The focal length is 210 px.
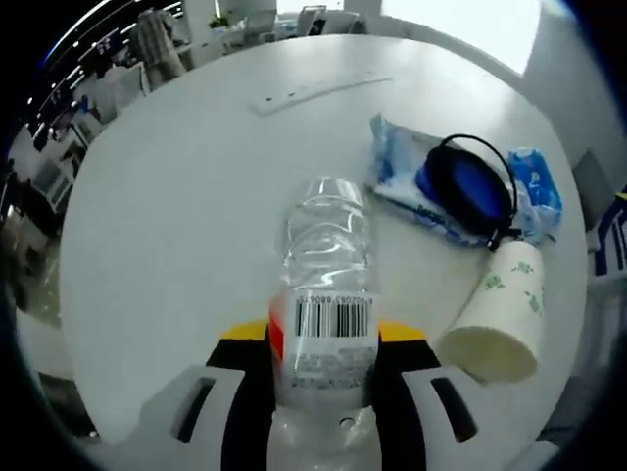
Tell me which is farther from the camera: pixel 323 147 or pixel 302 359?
pixel 323 147

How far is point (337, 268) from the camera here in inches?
3.56

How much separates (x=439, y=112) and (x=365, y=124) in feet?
0.52

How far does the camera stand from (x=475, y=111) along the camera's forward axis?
28.8 centimetres

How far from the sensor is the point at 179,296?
12.7 centimetres

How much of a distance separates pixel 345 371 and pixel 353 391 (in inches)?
0.43

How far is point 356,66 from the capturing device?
1.148 feet

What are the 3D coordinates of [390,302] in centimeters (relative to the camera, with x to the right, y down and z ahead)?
(4.6, 4.6, 12.9)

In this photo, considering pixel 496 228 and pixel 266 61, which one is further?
pixel 266 61

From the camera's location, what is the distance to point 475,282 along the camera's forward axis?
0.13m

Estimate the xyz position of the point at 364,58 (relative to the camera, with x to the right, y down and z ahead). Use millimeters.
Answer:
(116, -466, 399)

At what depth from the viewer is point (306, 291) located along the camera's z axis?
0.08 m

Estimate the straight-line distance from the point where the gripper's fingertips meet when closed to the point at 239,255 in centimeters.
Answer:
7.0

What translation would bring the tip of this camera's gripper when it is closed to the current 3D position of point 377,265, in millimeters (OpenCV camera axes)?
(42, -28, 17)

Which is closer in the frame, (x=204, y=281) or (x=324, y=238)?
(x=324, y=238)

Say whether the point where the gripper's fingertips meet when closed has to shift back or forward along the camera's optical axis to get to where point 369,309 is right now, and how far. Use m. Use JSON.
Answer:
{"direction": "back", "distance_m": 0.046}

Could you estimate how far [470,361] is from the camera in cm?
9.0

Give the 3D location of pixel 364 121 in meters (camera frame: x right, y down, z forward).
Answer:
(0.054, -0.138, 0.226)

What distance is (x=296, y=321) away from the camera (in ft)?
0.24

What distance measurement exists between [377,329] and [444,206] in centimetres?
12.3

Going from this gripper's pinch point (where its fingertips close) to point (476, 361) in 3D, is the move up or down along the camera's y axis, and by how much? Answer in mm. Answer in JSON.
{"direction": "down", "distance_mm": 32}

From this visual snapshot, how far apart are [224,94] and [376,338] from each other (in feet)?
1.34

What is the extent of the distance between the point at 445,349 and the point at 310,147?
0.696ft

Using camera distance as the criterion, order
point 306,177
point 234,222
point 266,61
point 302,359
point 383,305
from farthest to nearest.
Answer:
point 266,61, point 306,177, point 234,222, point 383,305, point 302,359

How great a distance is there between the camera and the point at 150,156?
0.692 ft

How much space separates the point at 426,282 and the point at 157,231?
238 mm

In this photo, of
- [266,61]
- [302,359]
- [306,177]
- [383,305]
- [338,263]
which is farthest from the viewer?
[266,61]
